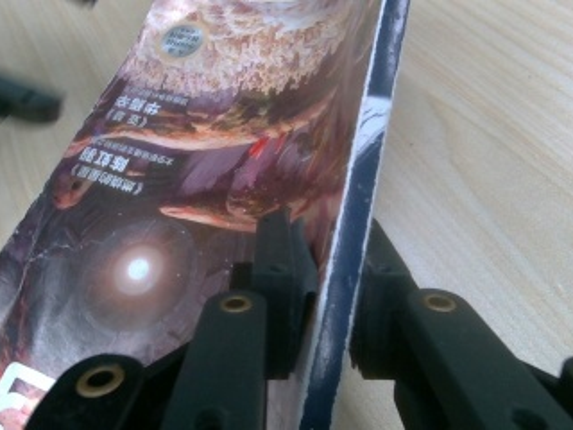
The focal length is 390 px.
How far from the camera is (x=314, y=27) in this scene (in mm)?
196

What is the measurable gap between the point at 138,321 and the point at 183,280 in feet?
0.07

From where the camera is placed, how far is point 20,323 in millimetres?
154

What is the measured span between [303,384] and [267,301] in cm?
1.6

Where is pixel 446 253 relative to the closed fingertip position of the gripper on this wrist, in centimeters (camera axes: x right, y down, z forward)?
(5.2, 0.7, 3.0)

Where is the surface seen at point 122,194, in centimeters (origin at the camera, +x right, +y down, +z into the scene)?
(-7.2, -0.9, 17.0)

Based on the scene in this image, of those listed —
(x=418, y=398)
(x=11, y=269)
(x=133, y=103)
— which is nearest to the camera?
(x=418, y=398)

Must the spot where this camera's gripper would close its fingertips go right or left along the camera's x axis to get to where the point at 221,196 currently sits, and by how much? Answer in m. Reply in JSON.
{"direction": "left", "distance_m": 0.034}

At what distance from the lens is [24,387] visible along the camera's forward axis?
0.14 meters

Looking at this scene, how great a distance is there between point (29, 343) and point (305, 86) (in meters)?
0.16

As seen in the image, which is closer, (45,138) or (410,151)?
(410,151)

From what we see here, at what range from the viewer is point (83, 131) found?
0.626 ft

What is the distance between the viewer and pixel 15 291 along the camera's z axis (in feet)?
0.53

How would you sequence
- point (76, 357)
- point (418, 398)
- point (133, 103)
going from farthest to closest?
1. point (133, 103)
2. point (76, 357)
3. point (418, 398)

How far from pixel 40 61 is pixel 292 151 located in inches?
7.26

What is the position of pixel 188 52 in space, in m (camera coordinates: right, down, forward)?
(-0.053, -0.087, 0.208)

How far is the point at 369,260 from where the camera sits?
0.260ft

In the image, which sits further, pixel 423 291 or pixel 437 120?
pixel 437 120

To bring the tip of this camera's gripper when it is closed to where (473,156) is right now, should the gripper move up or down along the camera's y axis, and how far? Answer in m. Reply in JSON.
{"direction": "up", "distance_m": 0.030}

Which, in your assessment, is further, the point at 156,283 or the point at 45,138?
the point at 45,138

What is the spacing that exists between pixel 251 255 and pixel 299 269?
65mm

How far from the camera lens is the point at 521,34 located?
0.608 feet

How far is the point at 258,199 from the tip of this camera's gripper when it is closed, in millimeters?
53

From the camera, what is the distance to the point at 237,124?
181 millimetres

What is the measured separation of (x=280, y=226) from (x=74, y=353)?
0.10m

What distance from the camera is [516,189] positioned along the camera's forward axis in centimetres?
14.8

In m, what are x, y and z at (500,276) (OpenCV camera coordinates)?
(0.074, 0.021, 0.136)
